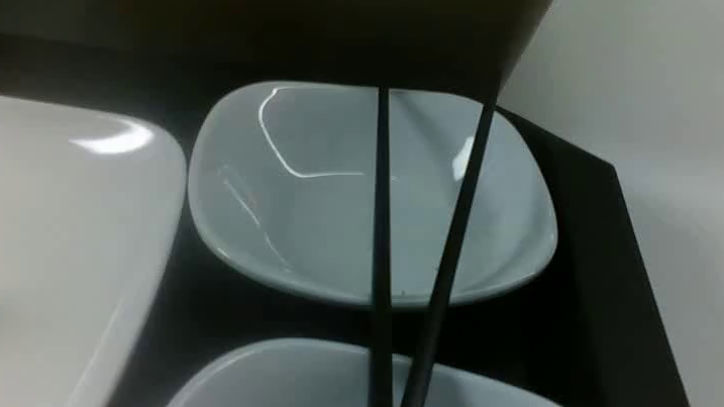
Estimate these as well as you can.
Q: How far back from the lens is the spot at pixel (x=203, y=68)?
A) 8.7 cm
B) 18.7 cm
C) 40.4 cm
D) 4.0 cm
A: C)
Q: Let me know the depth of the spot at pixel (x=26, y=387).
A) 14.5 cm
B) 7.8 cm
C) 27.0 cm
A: C)
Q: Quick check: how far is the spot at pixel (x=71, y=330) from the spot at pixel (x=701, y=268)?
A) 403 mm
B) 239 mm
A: B)
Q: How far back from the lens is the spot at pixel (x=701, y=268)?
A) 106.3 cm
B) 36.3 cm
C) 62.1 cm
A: B)
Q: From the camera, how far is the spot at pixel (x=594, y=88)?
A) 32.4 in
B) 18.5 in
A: B)
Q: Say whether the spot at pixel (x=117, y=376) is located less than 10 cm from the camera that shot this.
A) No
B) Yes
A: A)
